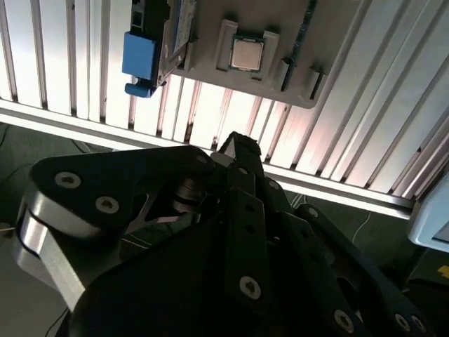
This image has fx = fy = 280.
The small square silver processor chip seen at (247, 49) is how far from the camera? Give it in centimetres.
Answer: Approximately 31.1 cm
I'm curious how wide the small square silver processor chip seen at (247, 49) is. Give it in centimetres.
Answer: Approximately 3.3 cm
